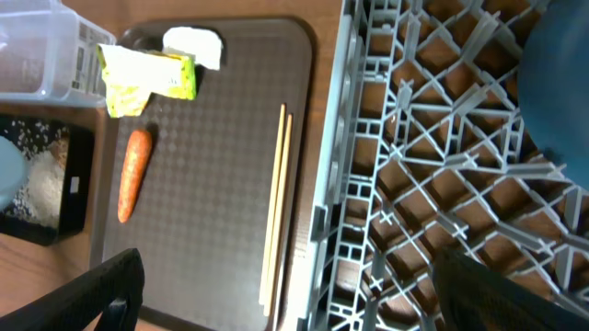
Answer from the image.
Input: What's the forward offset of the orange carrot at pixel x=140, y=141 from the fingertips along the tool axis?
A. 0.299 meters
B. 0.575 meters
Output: A
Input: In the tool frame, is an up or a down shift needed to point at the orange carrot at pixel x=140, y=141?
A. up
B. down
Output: B
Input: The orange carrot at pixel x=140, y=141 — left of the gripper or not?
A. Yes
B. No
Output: A
